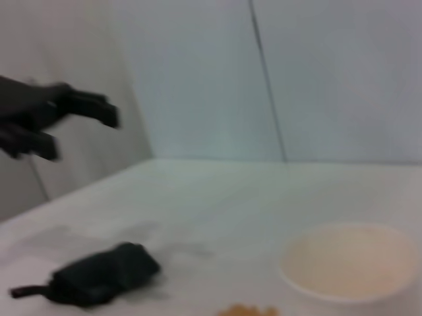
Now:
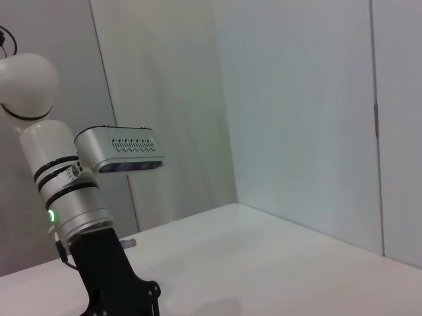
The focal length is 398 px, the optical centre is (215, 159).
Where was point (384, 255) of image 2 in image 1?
[285, 161]
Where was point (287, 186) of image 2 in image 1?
[195, 126]
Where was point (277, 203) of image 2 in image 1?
[189, 145]
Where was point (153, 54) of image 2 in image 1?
[44, 36]
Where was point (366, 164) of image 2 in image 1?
[258, 82]
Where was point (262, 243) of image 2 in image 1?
[180, 178]
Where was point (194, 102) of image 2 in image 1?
[95, 78]
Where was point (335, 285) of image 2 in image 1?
[246, 188]
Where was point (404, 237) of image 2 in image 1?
[297, 138]
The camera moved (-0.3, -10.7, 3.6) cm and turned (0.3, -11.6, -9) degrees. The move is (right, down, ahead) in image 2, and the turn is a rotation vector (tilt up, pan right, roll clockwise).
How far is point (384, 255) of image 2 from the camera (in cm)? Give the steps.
In image 1: (285, 161)
Lens distortion: small
Without the rotation = (285, 161) rotated by (-0.3, 11.6, 9) degrees = (371, 181)
Shift in y = 181 - 255 = -74 px
Pixels from centre = 181 - 159 = 22 px
Depth = (focal length * move down - pixels from centre * move ahead) / shift = (398 * (-10.7) - 22 * 3.6) / (-74) = (-4258.6 - 79.2) / (-74) = -4337.8 / (-74) = 58.6 cm
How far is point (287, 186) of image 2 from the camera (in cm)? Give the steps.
In image 1: (195, 126)
Lens distortion: small
Without the rotation = (195, 126) rotated by (-0.3, 11.6, 9) degrees = (281, 131)
Shift in y = 131 - 186 = -55 px
Pixels from centre = 131 - 159 = -28 px
Depth = (focal length * move down - pixels from centre * move ahead) / shift = (398 * (-10.7) - (-28) * 3.6) / (-55) = (-4258.6 - (-100.8)) / (-55) = -4157.8 / (-55) = 75.6 cm
